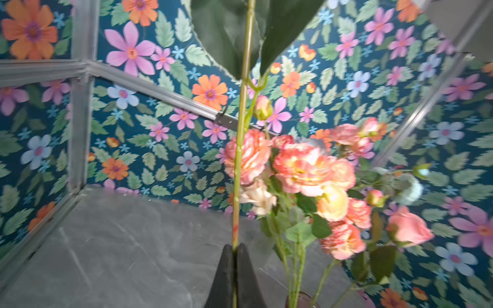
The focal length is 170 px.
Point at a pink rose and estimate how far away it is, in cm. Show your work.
Pixel: (413, 231)
Edge pixels: (398, 240), (420, 218)
Size in pixels = sqrt((420 - 398)**2 + (240 - 218)**2) = 31 px
Physical size ~ 5.3 cm
Distance = focal length * physical size / size in pixels = 170 * 5.3 / 31 = 29.1 cm
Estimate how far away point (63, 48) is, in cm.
42.2
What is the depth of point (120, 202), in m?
0.61
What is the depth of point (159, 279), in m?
0.47
